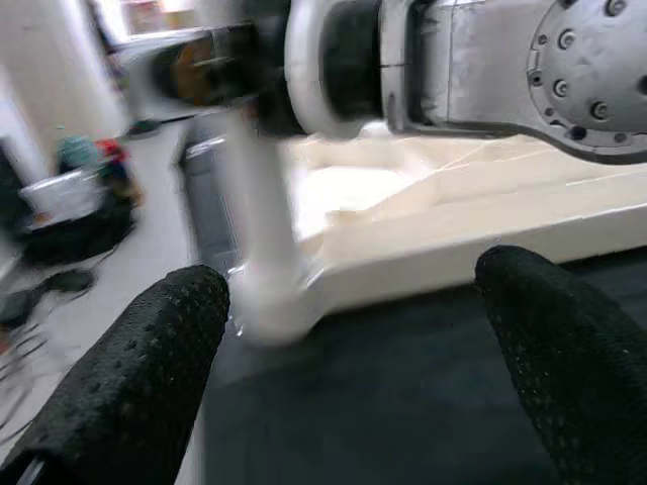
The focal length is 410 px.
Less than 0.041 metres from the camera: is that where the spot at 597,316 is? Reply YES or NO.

NO.

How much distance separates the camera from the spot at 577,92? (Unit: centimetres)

About 12.8 centimetres.

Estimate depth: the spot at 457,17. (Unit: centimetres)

About 14.3 centimetres.

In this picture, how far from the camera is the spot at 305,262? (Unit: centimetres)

About 27.3 centimetres.

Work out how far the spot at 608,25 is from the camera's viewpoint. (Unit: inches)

About 4.4 inches.

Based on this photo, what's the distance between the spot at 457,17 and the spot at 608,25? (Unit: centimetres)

About 4.8 centimetres.

